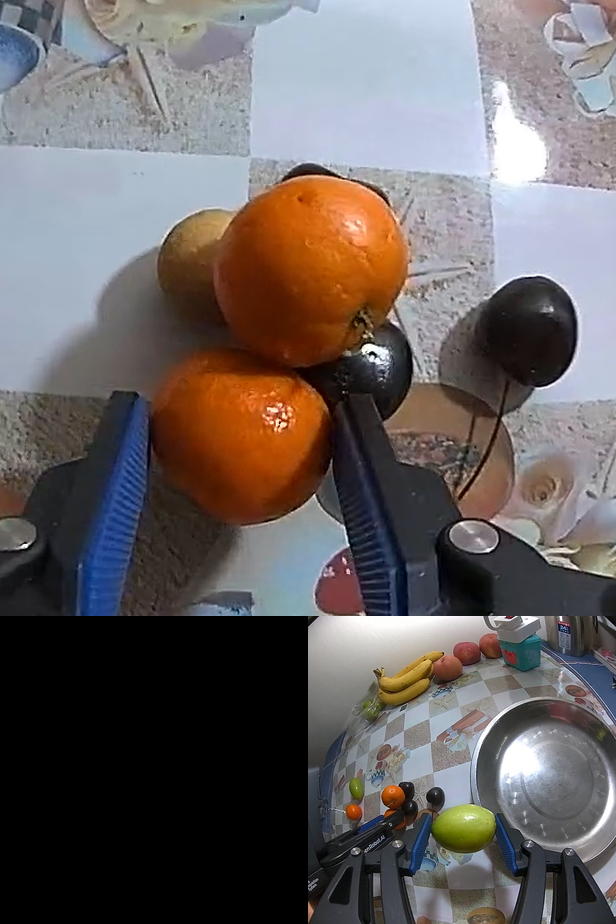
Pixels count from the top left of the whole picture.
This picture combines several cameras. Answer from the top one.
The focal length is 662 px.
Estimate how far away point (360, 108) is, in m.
0.17
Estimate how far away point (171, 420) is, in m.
0.12
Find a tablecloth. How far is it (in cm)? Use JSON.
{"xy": [50, 232], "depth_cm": 15.6}
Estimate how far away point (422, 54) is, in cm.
17.6
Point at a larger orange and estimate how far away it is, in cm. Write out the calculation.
Pixel: (309, 266)
Endpoints: (227, 324), (394, 213)
Apparent size = sqrt((394 - 227)^2 + (324 - 213)^2) = 201 px
True size ≈ 3.5 cm
Depth = focal length * true size / apparent size = 662 * 3.5 / 201 = 11.5 cm
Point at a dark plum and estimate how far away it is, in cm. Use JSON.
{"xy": [373, 365], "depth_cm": 13.1}
